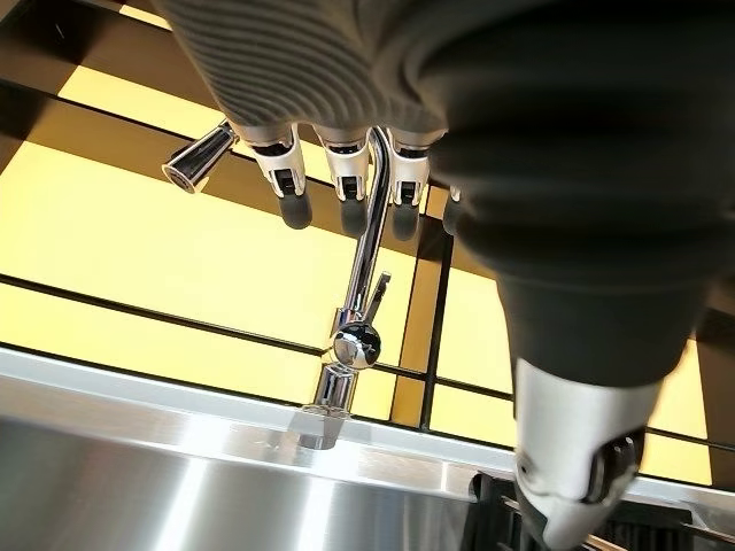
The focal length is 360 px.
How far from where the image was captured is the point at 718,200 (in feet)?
0.162

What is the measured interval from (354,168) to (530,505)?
0.144m

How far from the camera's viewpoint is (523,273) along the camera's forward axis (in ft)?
0.199

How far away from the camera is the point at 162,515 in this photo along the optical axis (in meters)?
0.315

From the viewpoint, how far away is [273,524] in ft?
1.092

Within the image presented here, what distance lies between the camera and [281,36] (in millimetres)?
63

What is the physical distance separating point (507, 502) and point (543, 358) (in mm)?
323

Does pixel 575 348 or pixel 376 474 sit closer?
pixel 575 348

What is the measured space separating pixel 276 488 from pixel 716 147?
1.251 feet

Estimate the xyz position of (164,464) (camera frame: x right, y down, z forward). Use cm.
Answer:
(-18.9, 15.1, 32.4)

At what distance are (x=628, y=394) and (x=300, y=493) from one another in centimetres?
34.6

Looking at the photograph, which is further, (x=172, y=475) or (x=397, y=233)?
(x=172, y=475)

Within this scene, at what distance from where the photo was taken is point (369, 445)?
38.1 cm

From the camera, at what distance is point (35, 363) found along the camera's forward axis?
0.359 m

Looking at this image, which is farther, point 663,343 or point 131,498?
point 131,498

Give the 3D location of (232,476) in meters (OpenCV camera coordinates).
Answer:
(-0.132, 0.168, 0.334)

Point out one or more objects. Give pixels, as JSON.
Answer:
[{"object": "chrome faucet", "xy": [368, 254]}, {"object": "steel sink", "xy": [173, 483]}]

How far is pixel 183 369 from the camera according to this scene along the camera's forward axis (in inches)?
23.46
